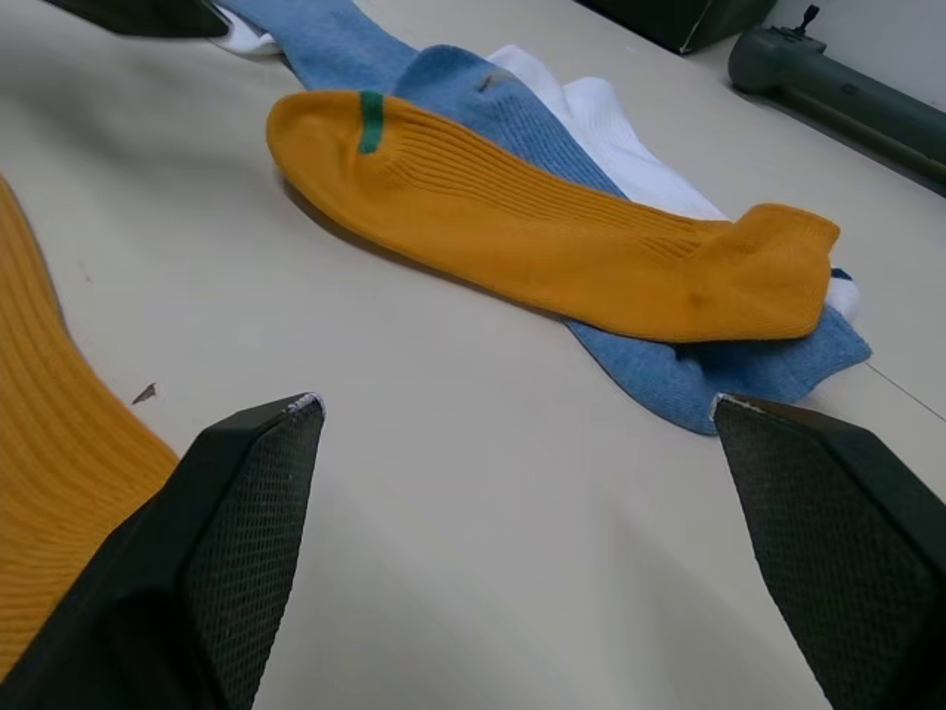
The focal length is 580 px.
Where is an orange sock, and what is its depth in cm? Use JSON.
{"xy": [399, 173], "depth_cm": 22.1}
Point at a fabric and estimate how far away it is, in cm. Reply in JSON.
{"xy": [336, 51], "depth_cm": 27.3}
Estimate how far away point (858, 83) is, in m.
0.378
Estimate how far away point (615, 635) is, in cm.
13.1
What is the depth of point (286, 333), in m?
0.166
